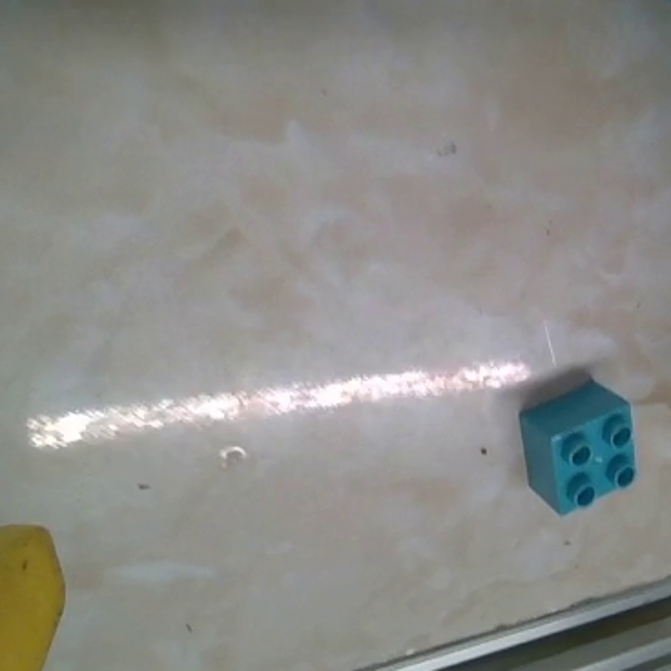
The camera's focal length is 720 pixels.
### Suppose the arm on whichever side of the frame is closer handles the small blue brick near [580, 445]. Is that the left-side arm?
no

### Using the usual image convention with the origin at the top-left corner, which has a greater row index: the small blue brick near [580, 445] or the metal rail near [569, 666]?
the metal rail

